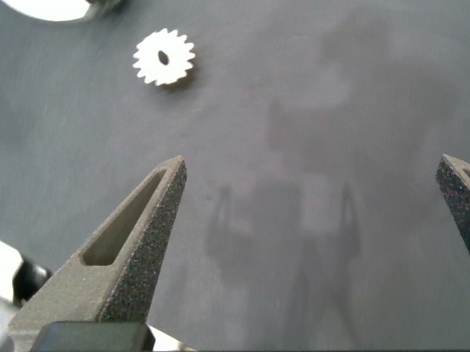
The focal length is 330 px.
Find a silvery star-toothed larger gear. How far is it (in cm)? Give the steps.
Position in the image: (164, 55)
Edge pixels: (134, 56), (194, 56)
Size in the image = 194 - 134 = 60 px
Actual size ≈ 4.6 cm
Distance from the camera = focal length * actual size / size in the image = 330 * 4.6 / 60 = 25.3 cm
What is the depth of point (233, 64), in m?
0.279
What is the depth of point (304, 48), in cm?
28.0
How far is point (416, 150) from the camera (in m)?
0.282
